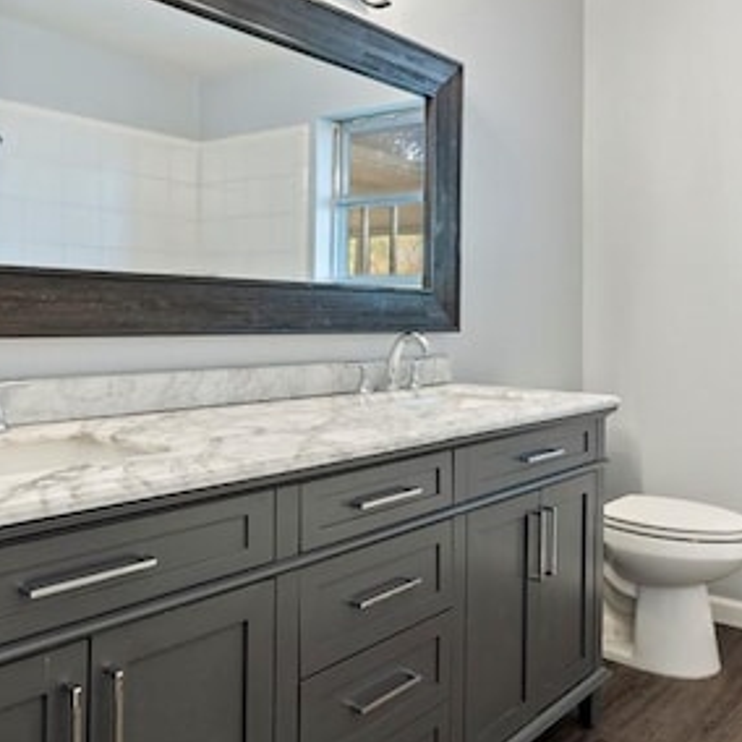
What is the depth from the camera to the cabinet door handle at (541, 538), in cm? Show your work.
Opposite edges: (541, 506), (543, 580)
True size across the line of sight ≈ 17.2 cm
Size in pixels = √((543 - 541)² + (580 - 506)²) = 74 px
Focal length ≈ 850 px
Depth = focal length × true size / size in pixels = 850 × 17.2 / 74 = 197.6 cm
